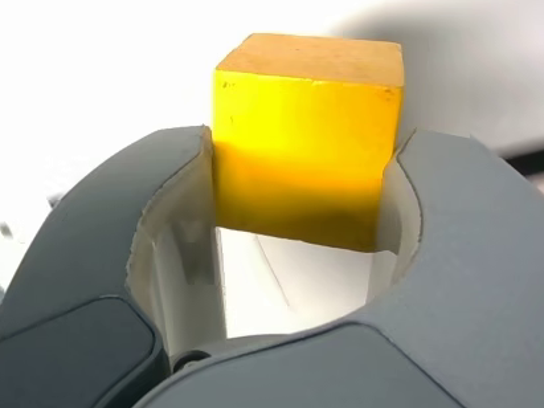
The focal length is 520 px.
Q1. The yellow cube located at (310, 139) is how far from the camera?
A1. 0.11 m

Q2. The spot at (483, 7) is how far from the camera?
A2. 0.22 m

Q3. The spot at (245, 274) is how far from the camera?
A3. 0.30 m

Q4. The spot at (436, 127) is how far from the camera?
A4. 0.25 m

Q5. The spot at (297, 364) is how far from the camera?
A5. 0.06 m

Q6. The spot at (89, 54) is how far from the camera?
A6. 0.25 m

